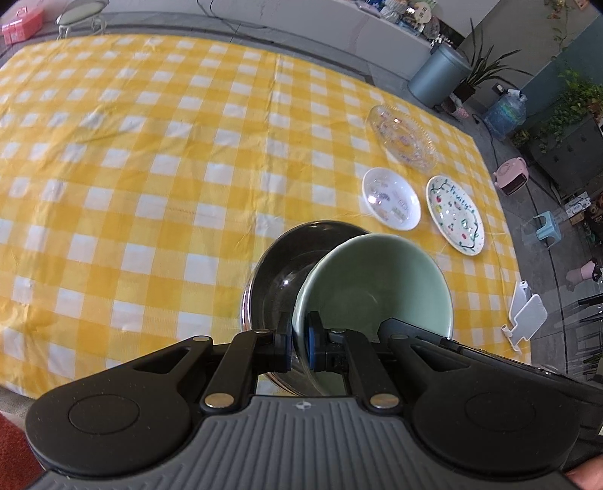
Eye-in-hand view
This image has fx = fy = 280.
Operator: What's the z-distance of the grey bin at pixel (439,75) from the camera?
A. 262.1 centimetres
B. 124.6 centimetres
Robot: B
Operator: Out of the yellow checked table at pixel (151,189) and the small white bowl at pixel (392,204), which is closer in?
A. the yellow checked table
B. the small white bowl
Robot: A
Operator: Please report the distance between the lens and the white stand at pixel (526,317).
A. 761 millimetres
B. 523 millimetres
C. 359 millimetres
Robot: C
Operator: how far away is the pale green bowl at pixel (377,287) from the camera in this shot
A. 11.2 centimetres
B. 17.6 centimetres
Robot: B
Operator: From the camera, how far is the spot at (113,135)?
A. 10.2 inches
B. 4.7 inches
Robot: A
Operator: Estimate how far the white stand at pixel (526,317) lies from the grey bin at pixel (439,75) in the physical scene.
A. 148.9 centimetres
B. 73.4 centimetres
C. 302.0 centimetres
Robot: A
